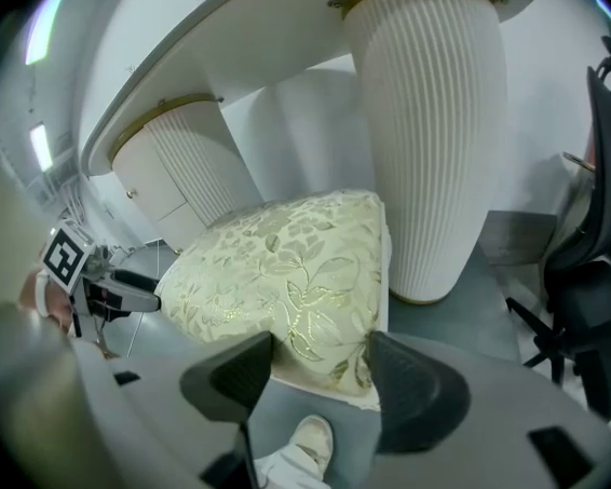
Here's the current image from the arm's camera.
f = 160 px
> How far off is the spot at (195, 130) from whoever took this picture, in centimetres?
33.8 centimetres.
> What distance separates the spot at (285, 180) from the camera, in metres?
0.813 metres.
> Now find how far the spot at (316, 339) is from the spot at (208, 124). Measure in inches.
22.0 inches.
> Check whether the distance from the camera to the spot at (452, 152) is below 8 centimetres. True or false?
False.
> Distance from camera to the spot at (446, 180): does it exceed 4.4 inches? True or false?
True.
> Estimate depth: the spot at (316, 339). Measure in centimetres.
8.9 centimetres.
